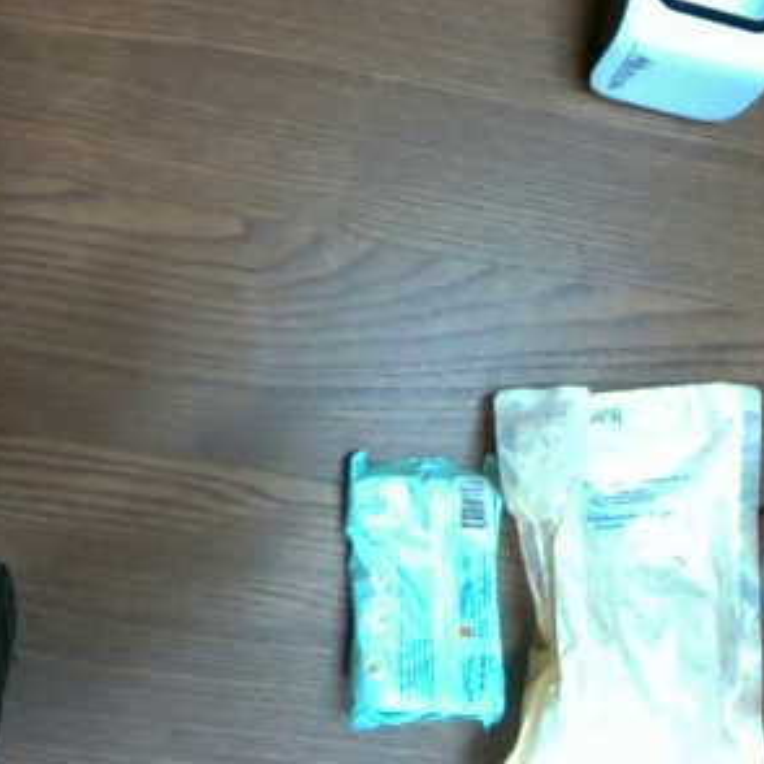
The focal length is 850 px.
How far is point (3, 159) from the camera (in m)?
0.415
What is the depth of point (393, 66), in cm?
45.7
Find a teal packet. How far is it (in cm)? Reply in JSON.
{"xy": [427, 505], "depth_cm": 40.3}
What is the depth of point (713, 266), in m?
0.471
